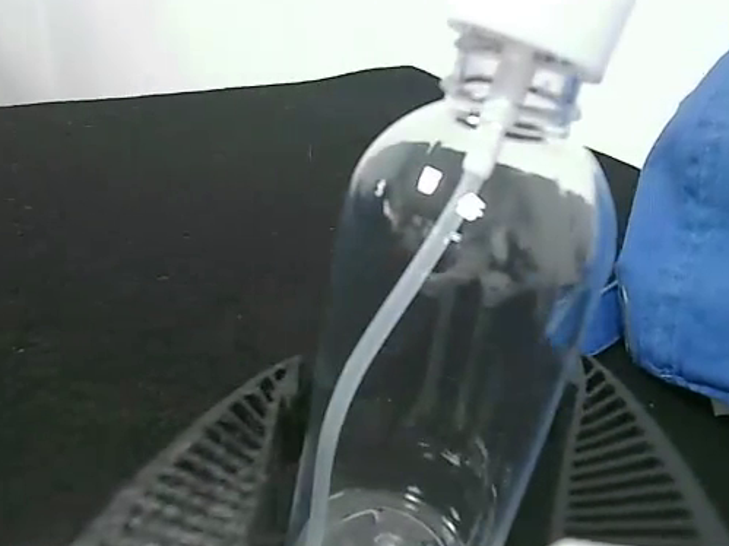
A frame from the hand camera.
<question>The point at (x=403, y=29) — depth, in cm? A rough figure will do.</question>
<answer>54 centimeters</answer>
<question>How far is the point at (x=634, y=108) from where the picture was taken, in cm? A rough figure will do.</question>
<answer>39 centimeters</answer>
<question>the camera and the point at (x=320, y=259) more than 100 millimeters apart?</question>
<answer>Yes</answer>
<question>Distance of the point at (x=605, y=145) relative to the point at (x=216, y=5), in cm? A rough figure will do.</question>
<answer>48 centimeters</answer>
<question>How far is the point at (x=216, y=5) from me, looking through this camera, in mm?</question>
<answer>717 millimeters</answer>
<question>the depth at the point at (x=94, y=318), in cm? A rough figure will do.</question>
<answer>21 centimeters</answer>
